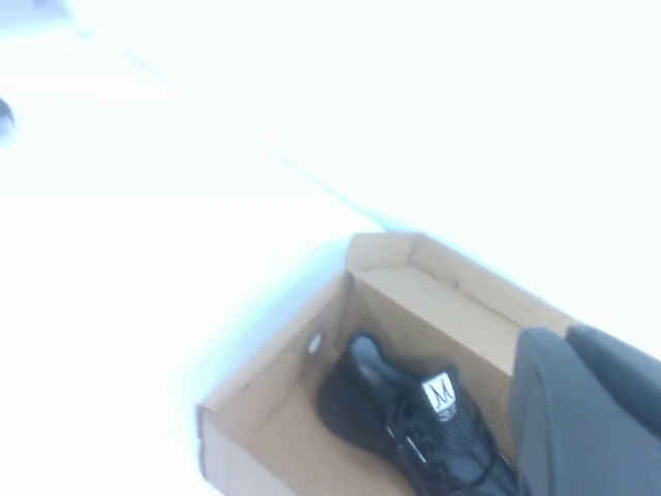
Comparing the point at 469,237 with the point at 176,86, the object at greater depth is the point at 176,86.
In camera coordinates, the point at 433,285 has a depth of seventy-six centimetres.
Measured from the camera, the point at 290,97 is eighty-six centimetres away.
